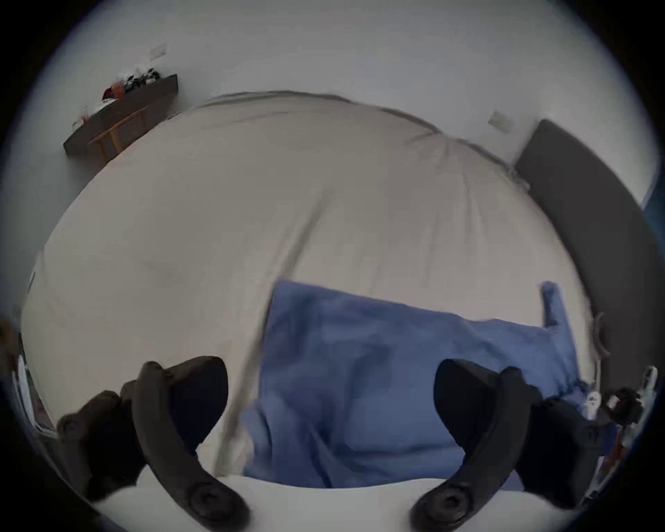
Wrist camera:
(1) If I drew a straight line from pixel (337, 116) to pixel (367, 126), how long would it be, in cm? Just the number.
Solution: 14.4
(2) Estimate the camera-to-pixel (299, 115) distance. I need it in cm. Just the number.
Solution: 59.4
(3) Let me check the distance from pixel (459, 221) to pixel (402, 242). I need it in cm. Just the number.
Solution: 15.6
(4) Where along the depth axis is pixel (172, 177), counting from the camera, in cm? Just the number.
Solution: 32.2
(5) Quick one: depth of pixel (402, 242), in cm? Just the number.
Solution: 26.2
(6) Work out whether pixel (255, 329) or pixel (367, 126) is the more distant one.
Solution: pixel (367, 126)
